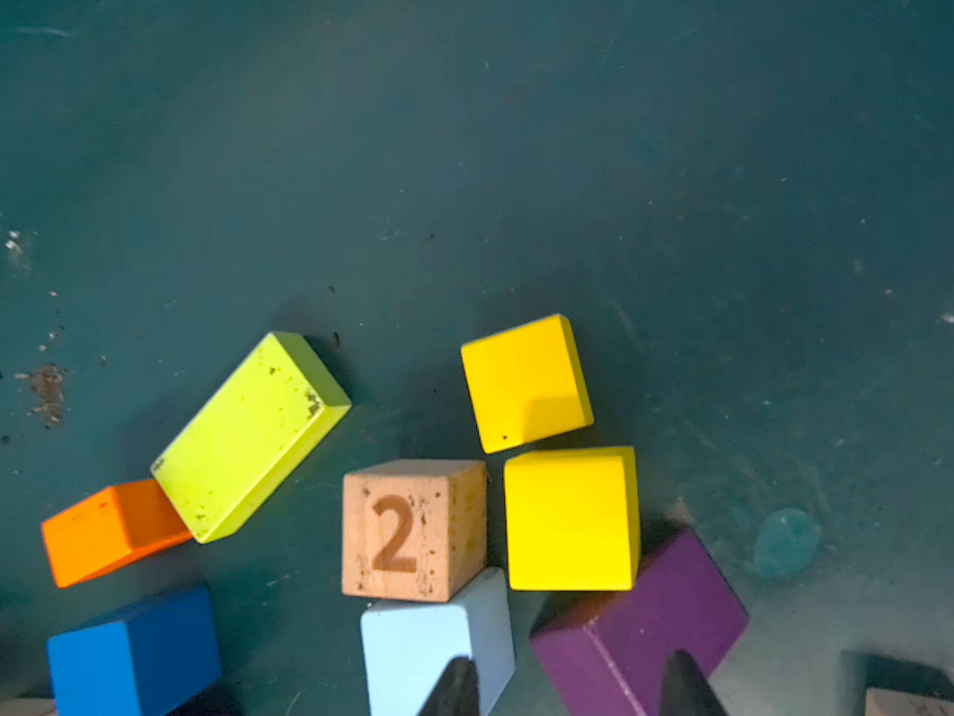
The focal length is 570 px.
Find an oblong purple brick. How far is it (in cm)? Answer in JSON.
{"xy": [638, 639], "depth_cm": 13.6}
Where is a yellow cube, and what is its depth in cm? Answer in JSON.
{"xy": [570, 521], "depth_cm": 13.6}
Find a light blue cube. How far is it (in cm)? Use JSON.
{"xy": [423, 647], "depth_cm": 14.1}
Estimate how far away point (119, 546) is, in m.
0.162
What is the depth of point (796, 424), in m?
0.154
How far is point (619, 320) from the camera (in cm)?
16.4
